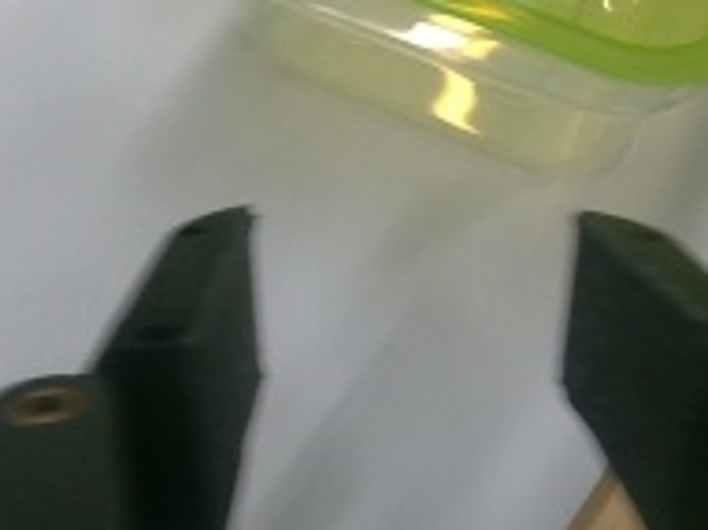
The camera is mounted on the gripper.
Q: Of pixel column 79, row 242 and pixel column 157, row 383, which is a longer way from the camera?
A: pixel column 79, row 242
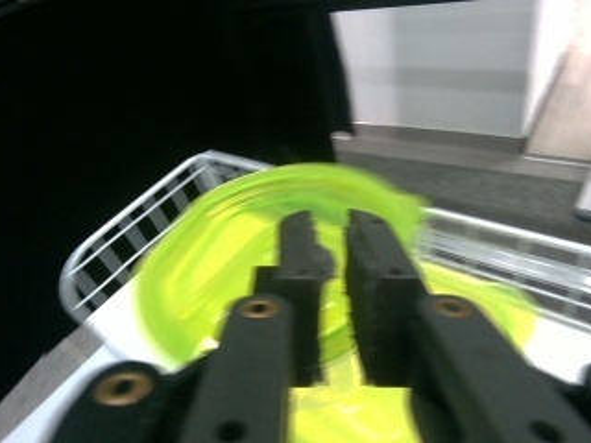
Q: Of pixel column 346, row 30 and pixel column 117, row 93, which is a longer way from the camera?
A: pixel column 346, row 30
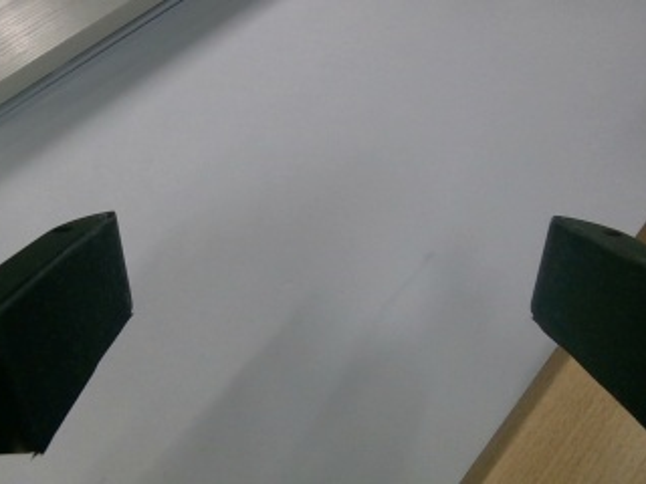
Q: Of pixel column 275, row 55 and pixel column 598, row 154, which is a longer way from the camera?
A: pixel column 275, row 55
